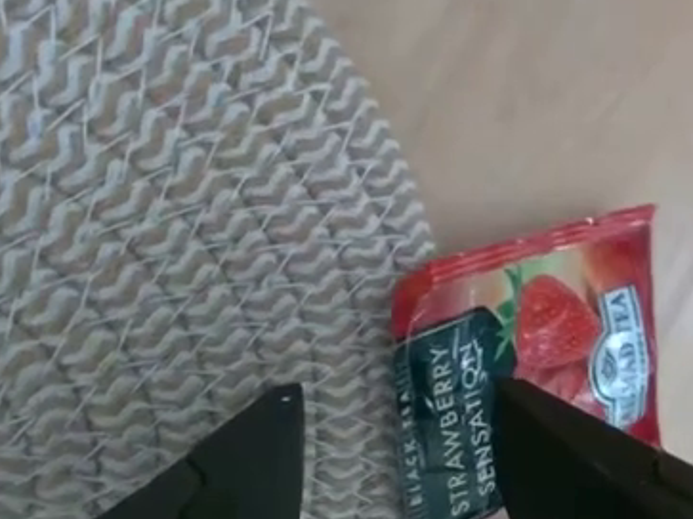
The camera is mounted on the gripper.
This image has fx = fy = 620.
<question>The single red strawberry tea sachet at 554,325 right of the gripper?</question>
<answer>Yes.</answer>
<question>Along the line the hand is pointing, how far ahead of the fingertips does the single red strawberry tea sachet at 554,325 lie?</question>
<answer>0.8 inches.</answer>
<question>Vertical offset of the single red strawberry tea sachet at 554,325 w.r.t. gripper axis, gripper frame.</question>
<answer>Up: 0.2 inches.</answer>
